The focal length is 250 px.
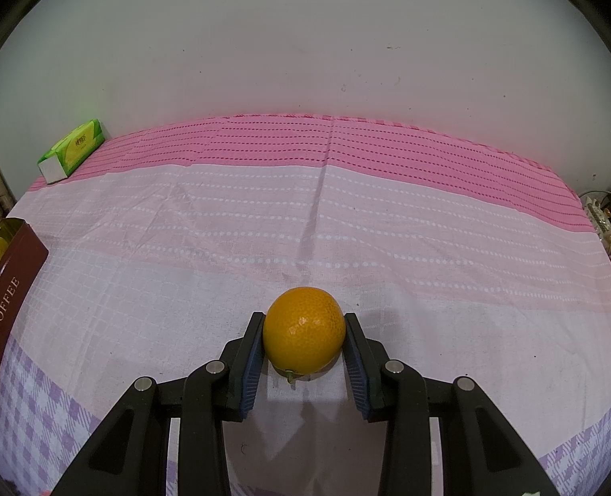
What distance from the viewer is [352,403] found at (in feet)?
0.318

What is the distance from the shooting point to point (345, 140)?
10.50 inches

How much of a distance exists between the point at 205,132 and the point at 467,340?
1.202ft

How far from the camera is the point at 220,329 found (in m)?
0.122

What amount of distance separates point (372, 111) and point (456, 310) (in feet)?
0.968

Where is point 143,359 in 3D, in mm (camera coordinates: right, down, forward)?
(-91, 62, 105)

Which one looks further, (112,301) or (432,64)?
(432,64)

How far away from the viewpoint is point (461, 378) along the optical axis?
0.062 m

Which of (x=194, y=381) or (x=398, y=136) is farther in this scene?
(x=398, y=136)

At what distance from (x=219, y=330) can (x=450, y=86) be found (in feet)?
1.305

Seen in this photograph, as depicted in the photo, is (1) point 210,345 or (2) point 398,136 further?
(2) point 398,136

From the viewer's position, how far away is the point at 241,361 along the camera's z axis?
7.8cm

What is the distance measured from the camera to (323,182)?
20.8 cm

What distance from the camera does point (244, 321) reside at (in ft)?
0.411

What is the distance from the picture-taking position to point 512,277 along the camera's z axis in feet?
0.472

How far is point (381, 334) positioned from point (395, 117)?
314mm

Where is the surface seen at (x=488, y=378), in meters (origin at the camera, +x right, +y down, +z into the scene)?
(0.106, 0.074, 0.097)

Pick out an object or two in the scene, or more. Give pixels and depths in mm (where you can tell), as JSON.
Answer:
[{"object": "orange", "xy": [304, 330], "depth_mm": 91}, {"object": "green box", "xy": [73, 151]}, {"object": "tin", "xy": [9, 299]}]
